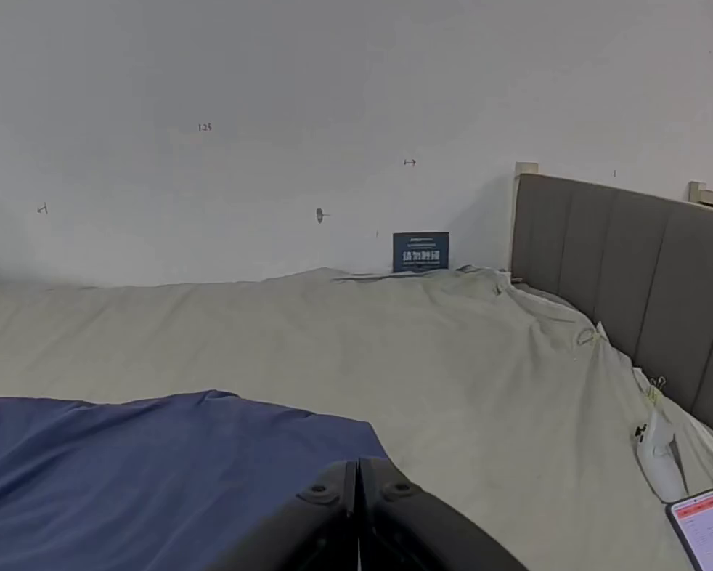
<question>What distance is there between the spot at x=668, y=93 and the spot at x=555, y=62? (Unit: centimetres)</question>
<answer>51.8 centimeters.</answer>
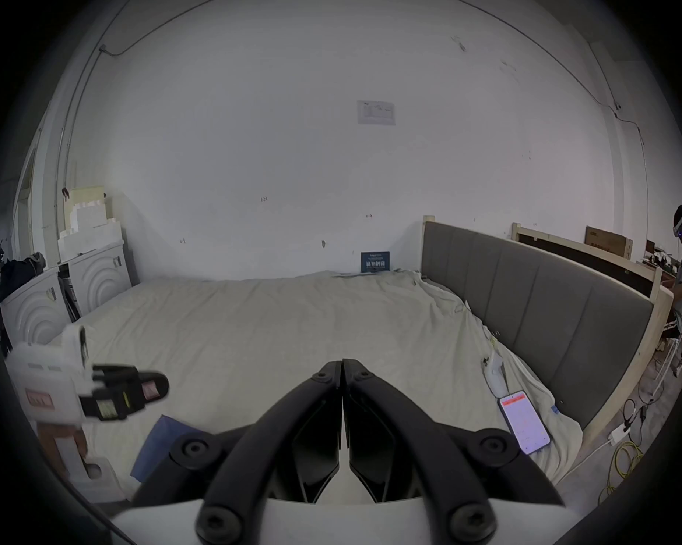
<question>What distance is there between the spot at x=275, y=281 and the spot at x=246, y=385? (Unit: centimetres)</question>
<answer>74.5 centimeters.</answer>
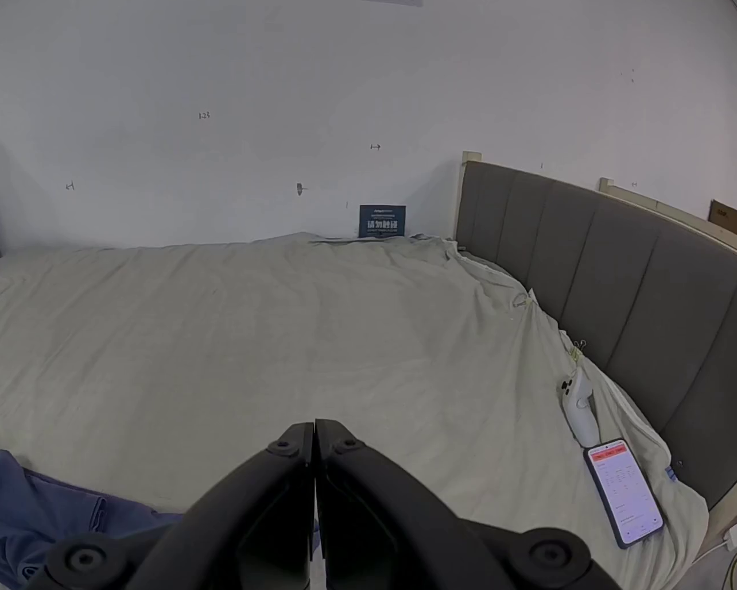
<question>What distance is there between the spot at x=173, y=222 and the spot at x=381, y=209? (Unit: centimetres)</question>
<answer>80.1 centimeters.</answer>
